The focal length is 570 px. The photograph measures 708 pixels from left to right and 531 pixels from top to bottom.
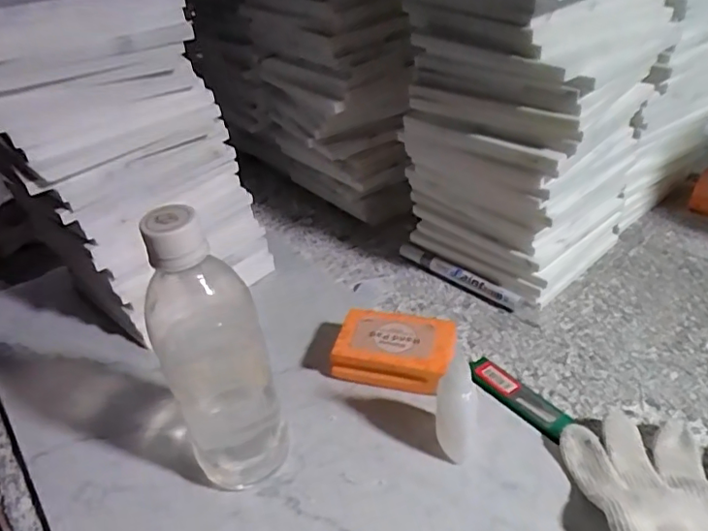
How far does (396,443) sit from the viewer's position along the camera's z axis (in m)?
0.420

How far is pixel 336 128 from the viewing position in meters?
0.584

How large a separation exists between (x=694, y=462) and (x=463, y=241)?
265mm

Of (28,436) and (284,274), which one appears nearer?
(28,436)

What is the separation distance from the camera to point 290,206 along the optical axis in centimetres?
72.0

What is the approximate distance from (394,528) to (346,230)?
0.373 meters

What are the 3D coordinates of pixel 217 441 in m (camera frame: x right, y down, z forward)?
(-0.091, 0.118, 0.382)

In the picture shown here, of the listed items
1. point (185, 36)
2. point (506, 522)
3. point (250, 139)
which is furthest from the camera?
point (250, 139)

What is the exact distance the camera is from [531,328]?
1.690 ft

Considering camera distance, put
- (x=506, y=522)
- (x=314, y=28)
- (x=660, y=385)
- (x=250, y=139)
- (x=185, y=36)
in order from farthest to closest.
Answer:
(x=250, y=139), (x=314, y=28), (x=660, y=385), (x=185, y=36), (x=506, y=522)

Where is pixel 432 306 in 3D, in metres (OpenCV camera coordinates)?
(0.076, 0.040, 0.553)

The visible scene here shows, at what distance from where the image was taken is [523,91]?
426 mm

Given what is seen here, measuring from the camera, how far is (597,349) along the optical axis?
0.490 m

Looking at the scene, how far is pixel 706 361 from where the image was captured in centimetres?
47.1

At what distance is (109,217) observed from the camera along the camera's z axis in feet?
1.487

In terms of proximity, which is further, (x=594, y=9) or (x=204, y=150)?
(x=204, y=150)

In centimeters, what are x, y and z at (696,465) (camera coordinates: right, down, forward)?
(23.5, 13.7, 39.2)

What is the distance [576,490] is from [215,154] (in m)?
0.385

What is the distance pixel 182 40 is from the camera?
416mm

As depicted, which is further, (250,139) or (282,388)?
(250,139)

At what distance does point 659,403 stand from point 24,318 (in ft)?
1.902

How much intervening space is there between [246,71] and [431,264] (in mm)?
335

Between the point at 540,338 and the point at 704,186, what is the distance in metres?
0.294
